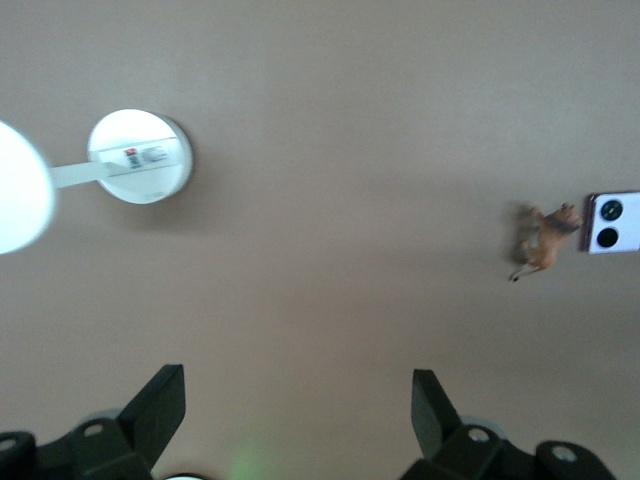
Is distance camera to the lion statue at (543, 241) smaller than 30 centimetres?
Nope.
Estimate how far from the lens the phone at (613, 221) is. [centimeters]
54.2
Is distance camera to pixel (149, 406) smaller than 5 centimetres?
Nope.
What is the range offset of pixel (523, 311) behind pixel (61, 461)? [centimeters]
49.5
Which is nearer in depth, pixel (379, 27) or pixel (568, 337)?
pixel (379, 27)
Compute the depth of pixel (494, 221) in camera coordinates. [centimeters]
55.5
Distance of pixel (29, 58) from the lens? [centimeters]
48.4
